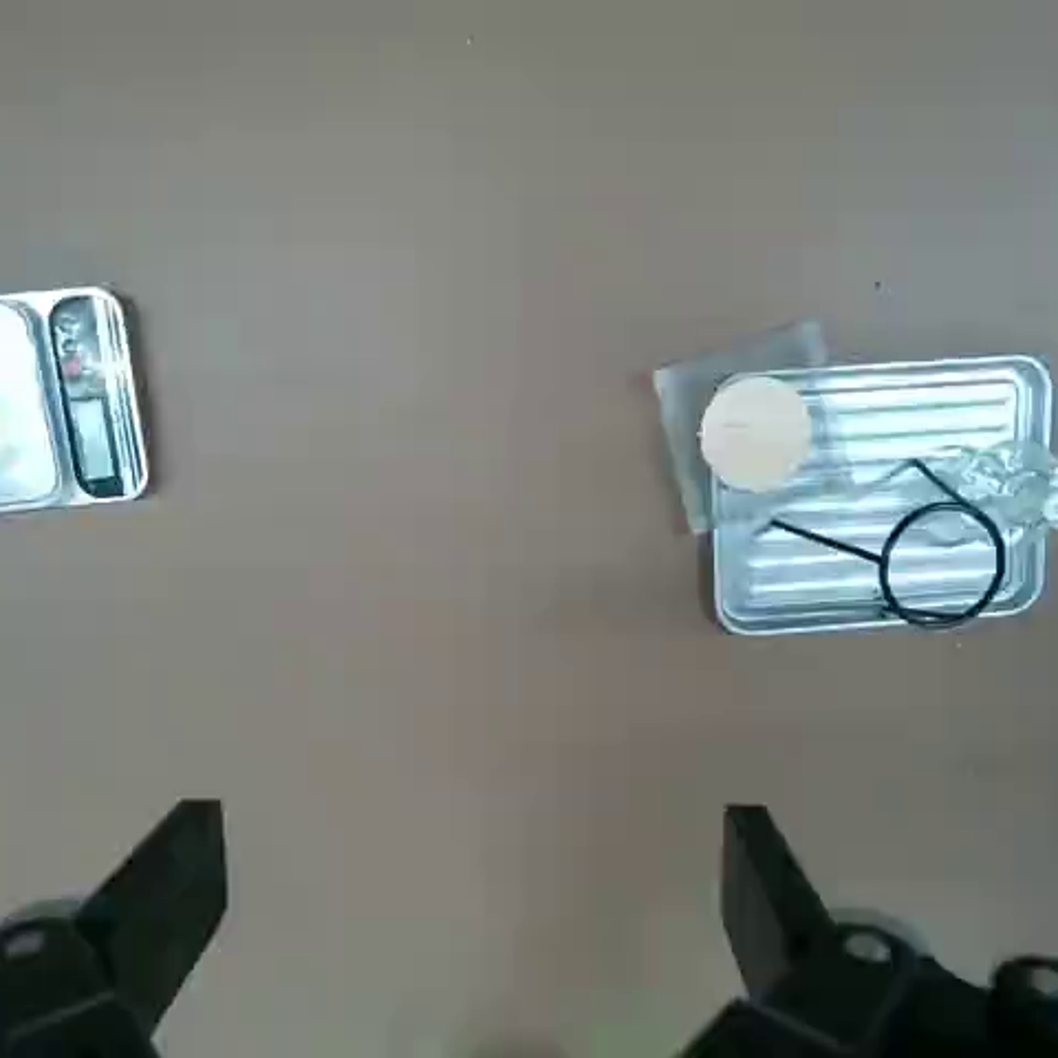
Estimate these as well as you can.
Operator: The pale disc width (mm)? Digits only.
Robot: 85
